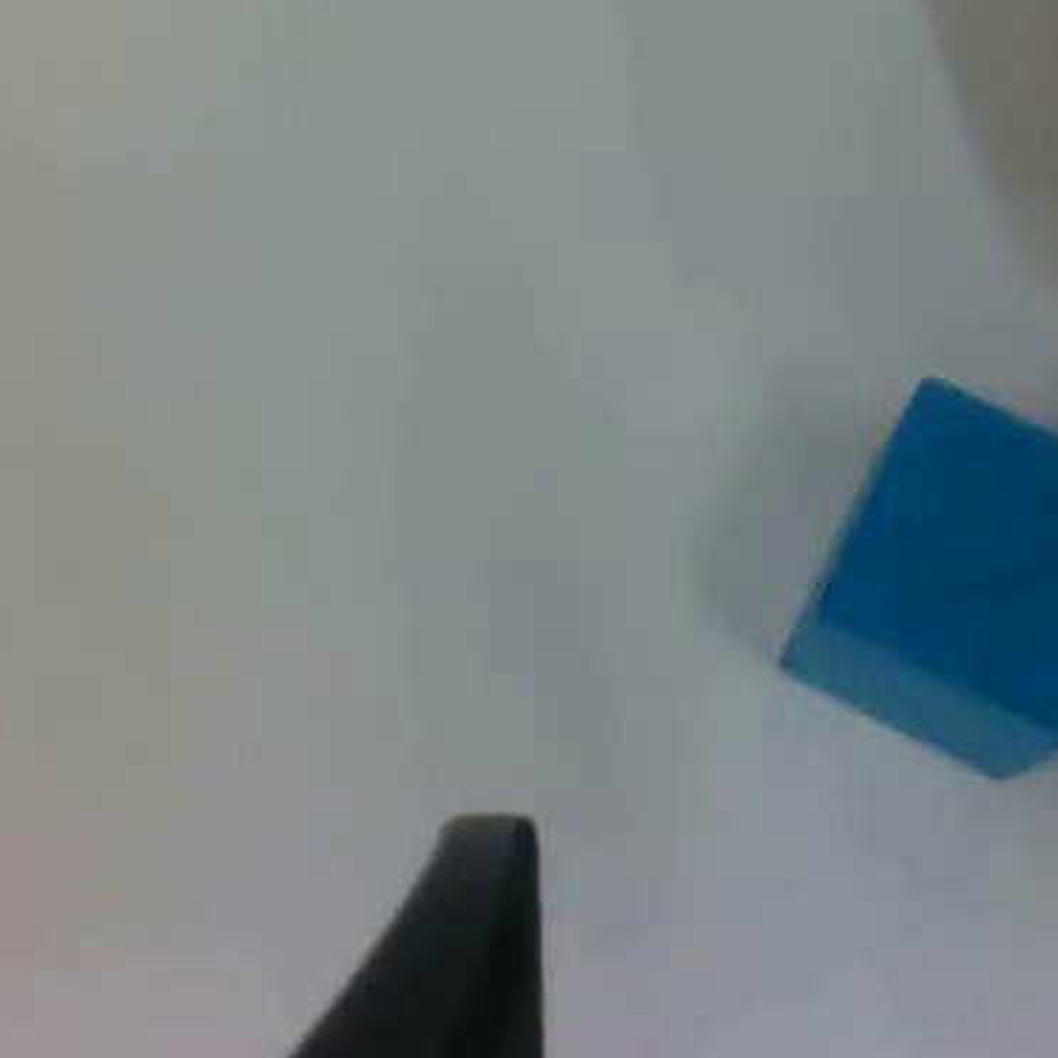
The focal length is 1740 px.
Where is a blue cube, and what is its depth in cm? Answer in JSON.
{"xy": [974, 601], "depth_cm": 29.4}
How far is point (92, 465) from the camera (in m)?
0.347
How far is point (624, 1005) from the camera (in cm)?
31.8
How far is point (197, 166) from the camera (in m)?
0.369
